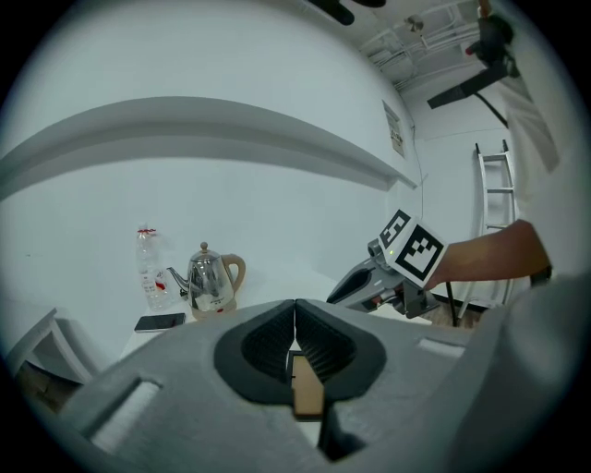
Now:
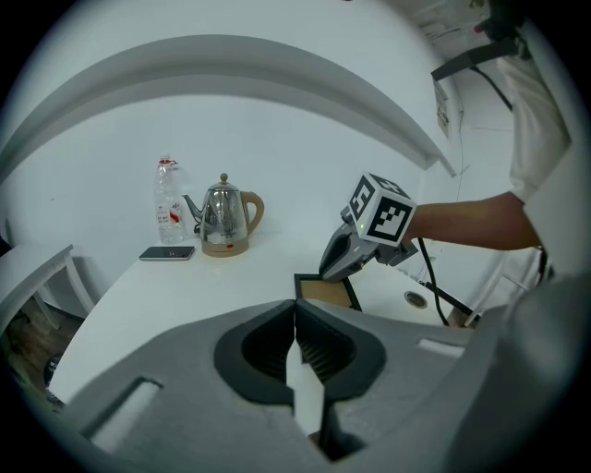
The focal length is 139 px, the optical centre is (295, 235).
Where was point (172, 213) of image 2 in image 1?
[157, 282]
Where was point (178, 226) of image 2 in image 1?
[165, 293]
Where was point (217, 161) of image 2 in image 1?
[194, 225]
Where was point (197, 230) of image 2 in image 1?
[183, 294]
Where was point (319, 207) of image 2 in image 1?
[296, 251]
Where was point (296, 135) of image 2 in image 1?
[266, 190]
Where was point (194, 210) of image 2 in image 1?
[179, 279]
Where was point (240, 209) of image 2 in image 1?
[223, 273]
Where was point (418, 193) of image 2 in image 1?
[385, 213]
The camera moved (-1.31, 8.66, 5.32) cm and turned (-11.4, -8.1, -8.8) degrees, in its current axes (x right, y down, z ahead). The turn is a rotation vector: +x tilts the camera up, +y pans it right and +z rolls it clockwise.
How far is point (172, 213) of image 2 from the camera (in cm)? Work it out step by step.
Match in image 1: (157, 282)
Lens distortion: too large to triangulate
Depth ≈ 37.9 cm
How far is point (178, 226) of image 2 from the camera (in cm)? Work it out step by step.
Match in image 1: (165, 293)
Lens distortion: too large to triangulate
Depth ≈ 40.7 cm
